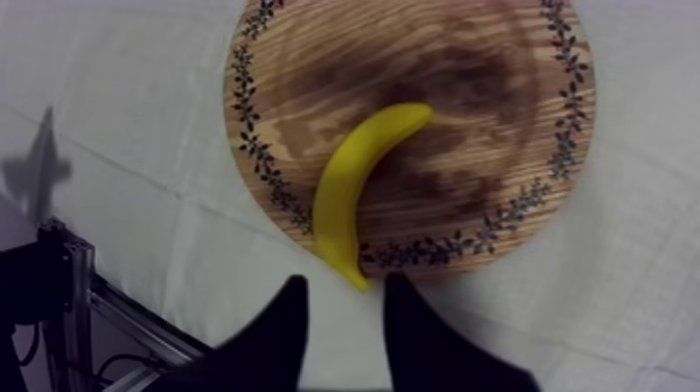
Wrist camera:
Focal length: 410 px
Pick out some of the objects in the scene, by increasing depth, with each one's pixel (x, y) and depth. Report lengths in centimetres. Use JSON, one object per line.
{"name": "round wooden board", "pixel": [508, 83], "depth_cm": 28.9}
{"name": "white tablecloth", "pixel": [604, 297], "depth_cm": 29.1}
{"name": "yellow banana", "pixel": [344, 177], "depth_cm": 29.2}
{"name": "metal frame", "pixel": [68, 336], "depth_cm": 40.3}

